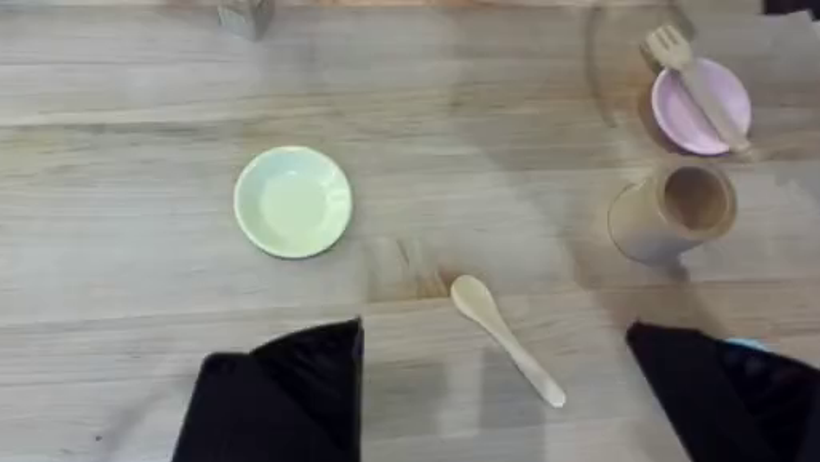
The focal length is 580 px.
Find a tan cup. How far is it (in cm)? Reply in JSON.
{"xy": [672, 215], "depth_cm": 40.9}
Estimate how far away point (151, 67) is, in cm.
41.6
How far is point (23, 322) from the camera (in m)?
0.374
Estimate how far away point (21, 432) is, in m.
0.361
